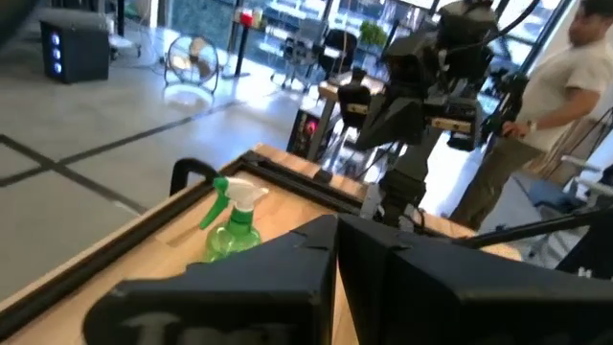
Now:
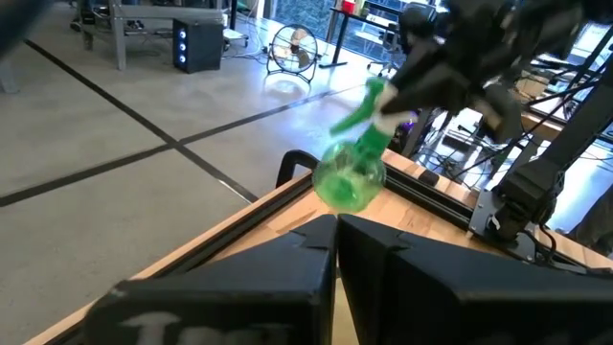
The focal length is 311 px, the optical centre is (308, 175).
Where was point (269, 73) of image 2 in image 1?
[168, 84]
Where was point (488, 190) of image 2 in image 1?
[376, 183]
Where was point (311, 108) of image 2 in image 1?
[216, 119]
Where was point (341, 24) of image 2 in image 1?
[241, 36]
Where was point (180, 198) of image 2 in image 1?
[63, 227]
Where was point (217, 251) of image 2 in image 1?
[93, 273]
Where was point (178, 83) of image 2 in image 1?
[54, 96]
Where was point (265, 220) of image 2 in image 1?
[154, 233]
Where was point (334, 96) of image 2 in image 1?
[240, 106]
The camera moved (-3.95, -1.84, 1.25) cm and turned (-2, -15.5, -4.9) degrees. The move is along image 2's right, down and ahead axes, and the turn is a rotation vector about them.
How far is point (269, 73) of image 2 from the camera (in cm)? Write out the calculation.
In image 1: (168, 84)
Lens distortion: small
Corrected for the turn = (168, 84) rotated by (2, 15.5, 4.9) degrees = (267, 72)
Disparity in x = 267 − 269 = -2 px, too small to triangulate
Depth ≈ 401.6 cm
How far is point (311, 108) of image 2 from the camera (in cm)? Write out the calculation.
In image 1: (216, 119)
Lens distortion: small
Corrected for the turn = (216, 119) rotated by (2, 15.5, 4.9) degrees = (308, 106)
Disparity in x = 308 − 311 = -3 px, too small to triangulate
Depth ≈ 336.7 cm
